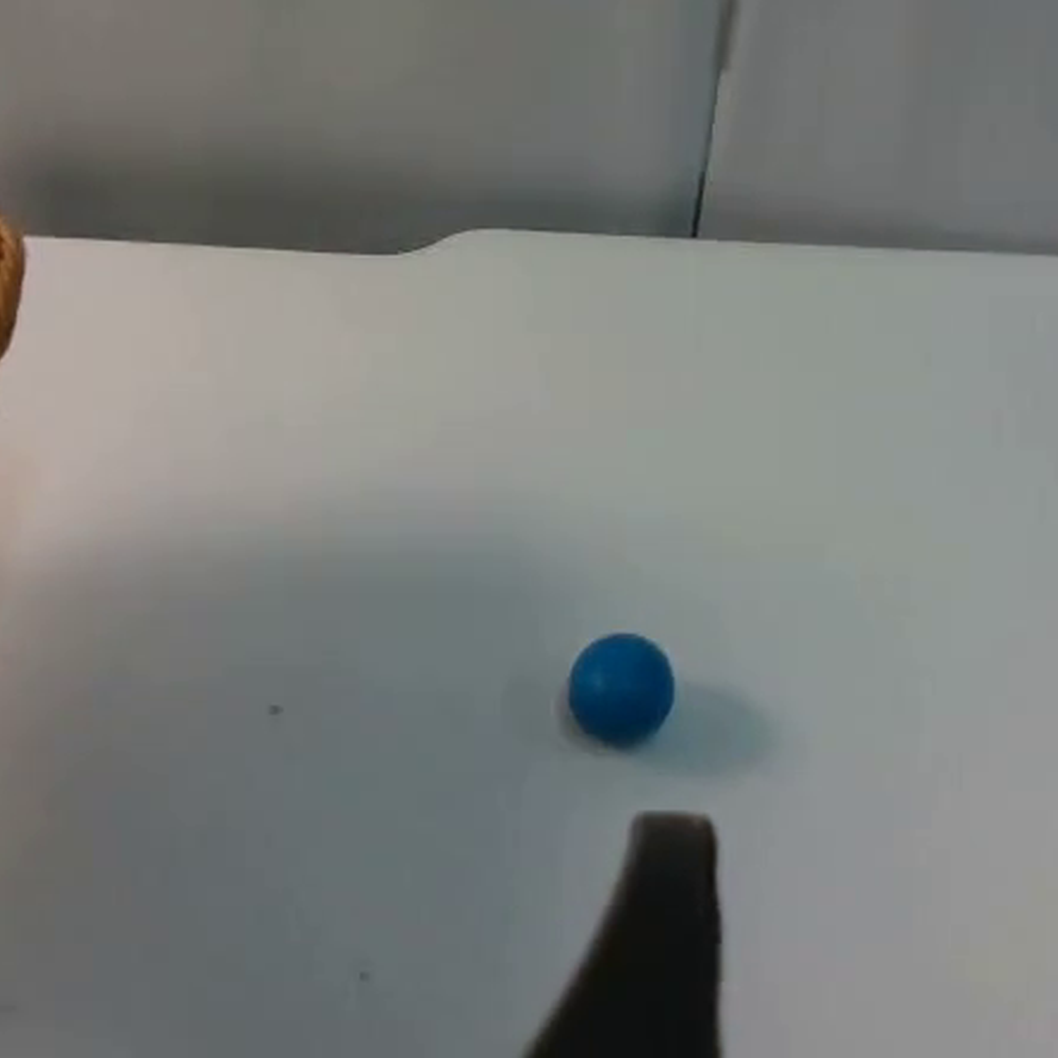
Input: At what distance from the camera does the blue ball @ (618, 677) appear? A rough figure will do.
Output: Looks like 57 cm.
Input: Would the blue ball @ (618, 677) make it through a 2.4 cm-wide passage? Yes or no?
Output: No
